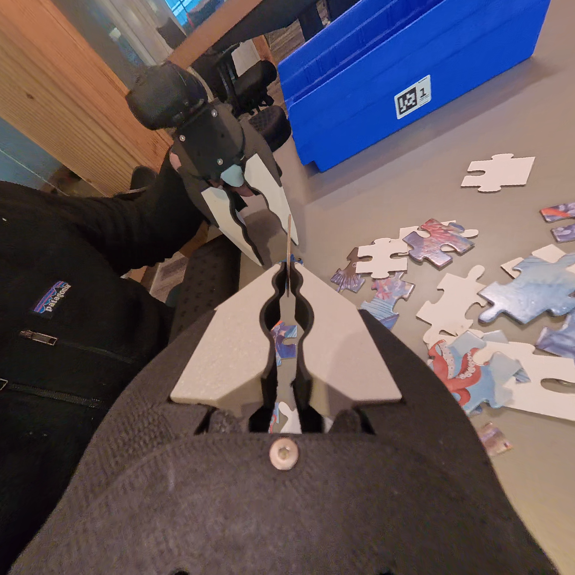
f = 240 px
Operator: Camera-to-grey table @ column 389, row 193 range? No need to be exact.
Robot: 281 millimeters
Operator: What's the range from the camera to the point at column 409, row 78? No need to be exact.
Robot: 280 millimeters
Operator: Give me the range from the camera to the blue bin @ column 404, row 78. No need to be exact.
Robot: 278 millimeters
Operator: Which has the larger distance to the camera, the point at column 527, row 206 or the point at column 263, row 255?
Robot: the point at column 263, row 255
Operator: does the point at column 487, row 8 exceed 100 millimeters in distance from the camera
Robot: yes
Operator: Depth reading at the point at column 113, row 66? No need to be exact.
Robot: 2766 millimeters
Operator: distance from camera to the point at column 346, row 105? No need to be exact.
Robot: 294 millimeters
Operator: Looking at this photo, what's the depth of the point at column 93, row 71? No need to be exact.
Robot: 503 millimeters
